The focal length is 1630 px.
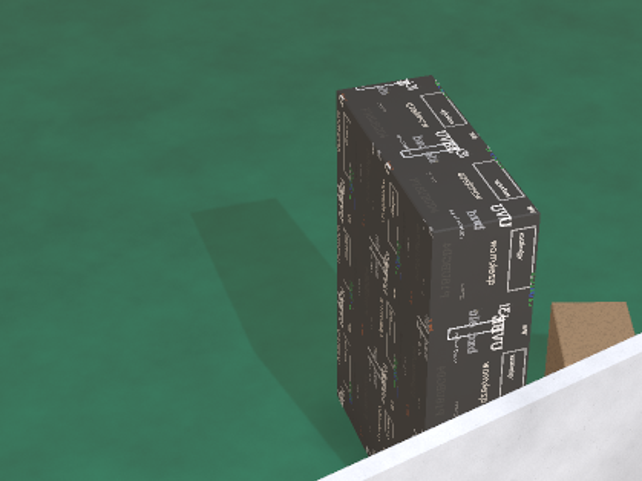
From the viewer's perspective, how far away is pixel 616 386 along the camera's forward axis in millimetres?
764

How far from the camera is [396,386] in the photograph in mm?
942

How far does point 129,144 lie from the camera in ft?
4.45

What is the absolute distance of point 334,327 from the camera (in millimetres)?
1145

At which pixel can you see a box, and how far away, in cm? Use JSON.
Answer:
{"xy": [426, 264], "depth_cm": 84.7}

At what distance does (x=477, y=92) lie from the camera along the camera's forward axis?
1.43 meters

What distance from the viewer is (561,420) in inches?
29.61
